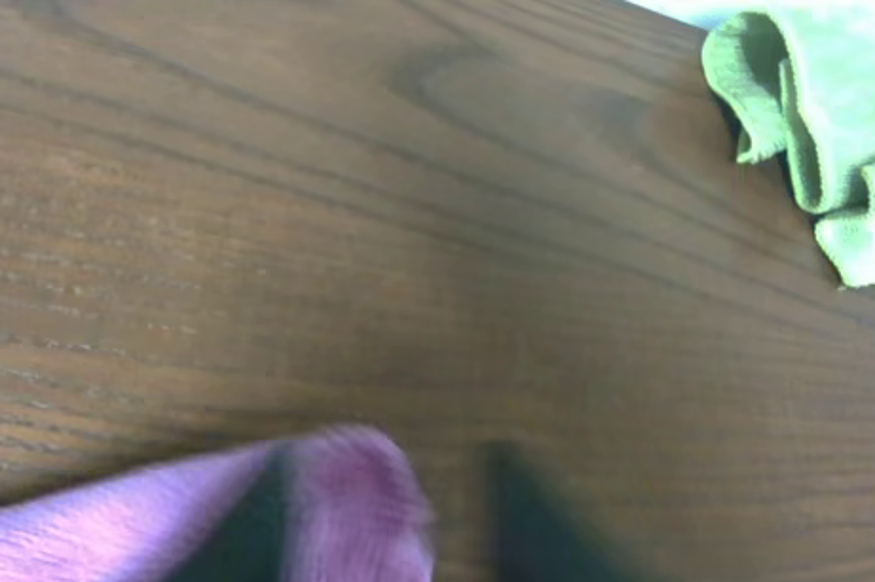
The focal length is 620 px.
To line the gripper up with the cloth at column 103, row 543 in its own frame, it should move 6.4 centimetres to the left and 4.6 centimetres down.
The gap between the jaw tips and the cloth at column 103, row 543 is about 8.4 centimetres.
